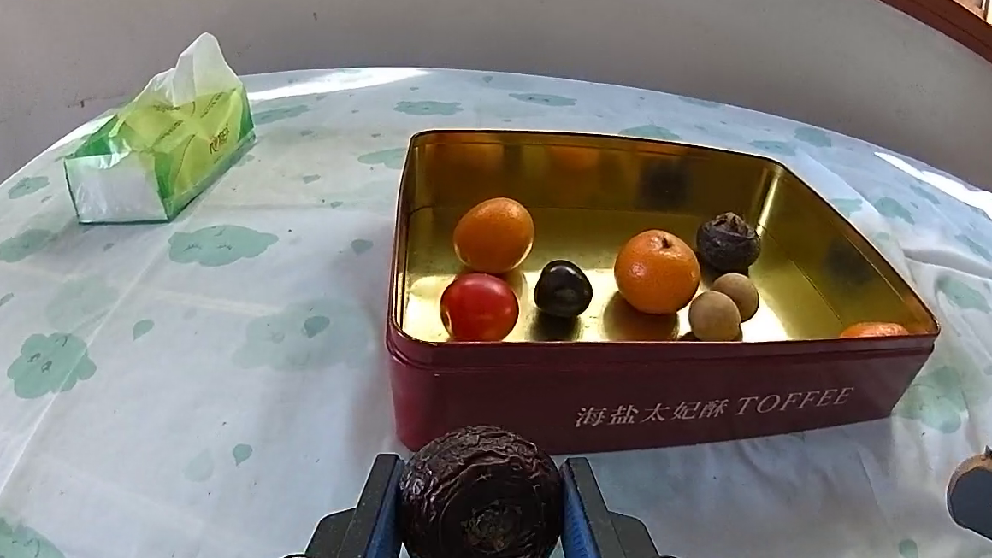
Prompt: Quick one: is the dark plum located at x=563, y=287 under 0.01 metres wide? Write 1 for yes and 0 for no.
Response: 0

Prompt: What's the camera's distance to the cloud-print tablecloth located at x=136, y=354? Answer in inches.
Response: 8.0

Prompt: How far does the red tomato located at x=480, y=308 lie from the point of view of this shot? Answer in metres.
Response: 0.201

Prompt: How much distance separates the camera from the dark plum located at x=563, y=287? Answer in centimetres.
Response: 22.1

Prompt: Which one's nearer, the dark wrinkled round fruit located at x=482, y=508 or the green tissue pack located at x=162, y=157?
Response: dark wrinkled round fruit

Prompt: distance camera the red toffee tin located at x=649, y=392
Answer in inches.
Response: 6.3

